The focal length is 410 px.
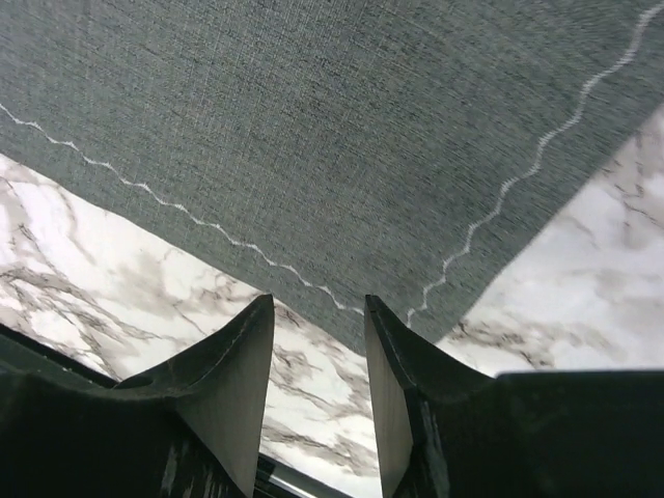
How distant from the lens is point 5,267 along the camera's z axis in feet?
1.002

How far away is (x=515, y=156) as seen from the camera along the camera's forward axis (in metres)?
0.162

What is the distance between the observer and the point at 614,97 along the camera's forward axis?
14.3 centimetres

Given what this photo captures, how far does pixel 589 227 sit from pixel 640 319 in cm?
5.3

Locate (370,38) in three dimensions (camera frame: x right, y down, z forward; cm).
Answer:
(1.4, -8.2, 15.6)

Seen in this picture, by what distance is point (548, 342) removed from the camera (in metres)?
0.202

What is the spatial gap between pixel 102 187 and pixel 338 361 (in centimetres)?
17.4

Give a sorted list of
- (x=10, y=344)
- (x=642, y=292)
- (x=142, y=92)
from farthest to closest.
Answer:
1. (x=10, y=344)
2. (x=142, y=92)
3. (x=642, y=292)

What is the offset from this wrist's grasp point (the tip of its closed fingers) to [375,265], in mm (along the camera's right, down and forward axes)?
(26, -13, 59)

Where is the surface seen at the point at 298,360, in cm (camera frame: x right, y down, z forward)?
(-2.4, 7.0, 26.2)

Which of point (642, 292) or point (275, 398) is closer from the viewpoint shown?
point (642, 292)

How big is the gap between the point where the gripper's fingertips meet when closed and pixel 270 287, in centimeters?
9.3

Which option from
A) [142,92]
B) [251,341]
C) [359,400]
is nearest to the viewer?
[251,341]

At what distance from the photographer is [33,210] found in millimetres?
263

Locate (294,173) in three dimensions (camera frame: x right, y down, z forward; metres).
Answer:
(-0.019, -0.037, 0.195)

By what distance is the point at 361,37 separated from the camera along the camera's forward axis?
156 millimetres

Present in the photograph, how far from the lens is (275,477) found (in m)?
0.345

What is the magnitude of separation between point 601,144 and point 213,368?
0.156 meters

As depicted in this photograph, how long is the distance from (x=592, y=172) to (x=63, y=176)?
27.4cm

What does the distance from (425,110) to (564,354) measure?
0.139m

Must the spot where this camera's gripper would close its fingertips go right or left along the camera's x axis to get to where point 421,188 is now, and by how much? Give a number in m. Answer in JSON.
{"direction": "right", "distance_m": 0.044}

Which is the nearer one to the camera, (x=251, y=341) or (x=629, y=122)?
(x=251, y=341)

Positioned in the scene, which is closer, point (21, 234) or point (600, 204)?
point (600, 204)

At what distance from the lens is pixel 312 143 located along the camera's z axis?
18.4 centimetres

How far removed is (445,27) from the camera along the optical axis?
0.147 meters

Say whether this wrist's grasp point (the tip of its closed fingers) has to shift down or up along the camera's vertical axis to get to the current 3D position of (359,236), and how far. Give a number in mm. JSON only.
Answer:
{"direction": "up", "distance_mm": 27}

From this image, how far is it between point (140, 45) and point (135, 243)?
0.117m
